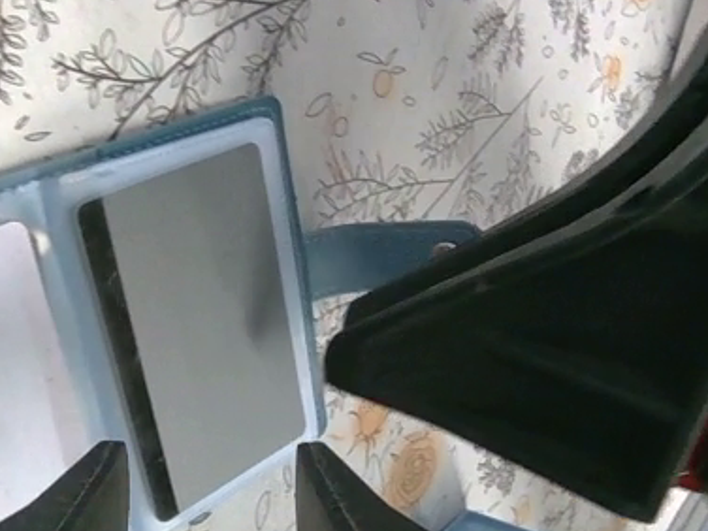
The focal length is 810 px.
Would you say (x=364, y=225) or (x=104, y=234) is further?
(x=364, y=225)

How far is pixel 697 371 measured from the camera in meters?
0.17

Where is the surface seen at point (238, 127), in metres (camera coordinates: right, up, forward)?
(-0.030, 0.035, 0.209)

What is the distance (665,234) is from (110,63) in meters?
0.12

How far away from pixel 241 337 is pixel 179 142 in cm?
5.3

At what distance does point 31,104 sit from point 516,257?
0.11m

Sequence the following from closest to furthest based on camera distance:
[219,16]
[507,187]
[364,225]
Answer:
[219,16], [364,225], [507,187]

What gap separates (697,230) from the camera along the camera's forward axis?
0.554 feet

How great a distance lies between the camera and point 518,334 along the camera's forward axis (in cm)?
18.6

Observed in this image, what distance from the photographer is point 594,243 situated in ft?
0.57

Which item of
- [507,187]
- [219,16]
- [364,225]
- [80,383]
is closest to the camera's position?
[80,383]

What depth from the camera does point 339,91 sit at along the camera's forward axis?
0.24 m

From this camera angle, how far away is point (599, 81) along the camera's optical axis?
363 millimetres

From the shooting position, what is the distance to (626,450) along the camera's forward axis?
18.3 cm

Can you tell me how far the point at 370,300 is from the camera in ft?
0.72

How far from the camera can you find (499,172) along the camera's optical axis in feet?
1.03

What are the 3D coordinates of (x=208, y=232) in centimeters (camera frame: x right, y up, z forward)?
(-3.7, 0.8, 20.0)

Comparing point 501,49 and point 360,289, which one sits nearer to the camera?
point 360,289

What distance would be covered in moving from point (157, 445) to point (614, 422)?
0.347ft

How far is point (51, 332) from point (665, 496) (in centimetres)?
13.6

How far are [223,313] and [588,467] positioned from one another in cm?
9.3

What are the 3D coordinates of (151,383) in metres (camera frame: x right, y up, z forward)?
(-0.049, -0.028, 0.190)

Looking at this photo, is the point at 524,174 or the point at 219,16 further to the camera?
the point at 524,174
